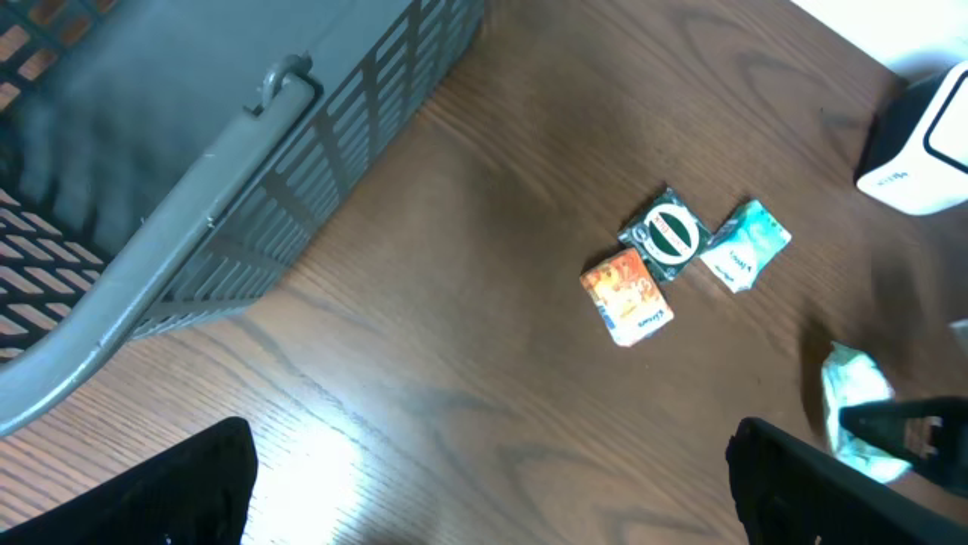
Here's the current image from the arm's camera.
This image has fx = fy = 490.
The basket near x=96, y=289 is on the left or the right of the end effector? Left, judging by the image.
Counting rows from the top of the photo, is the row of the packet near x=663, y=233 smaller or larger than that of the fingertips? The row number is smaller for the packet near x=663, y=233.
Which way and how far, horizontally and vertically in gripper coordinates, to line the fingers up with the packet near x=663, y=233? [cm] Aligning the claw with the packet near x=663, y=233 in the end effector's frame takes 16.0 cm to the right and 9.3 cm down.
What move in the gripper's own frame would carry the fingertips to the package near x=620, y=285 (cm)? It's 11.6 cm to the right, 12.6 cm down and 31.0 cm forward in the gripper's frame.
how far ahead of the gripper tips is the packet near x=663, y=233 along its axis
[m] Around 0.349 m to go.
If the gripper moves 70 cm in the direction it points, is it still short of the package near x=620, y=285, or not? no
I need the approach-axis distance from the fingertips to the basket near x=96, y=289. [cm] About 7.3 cm, forward only.
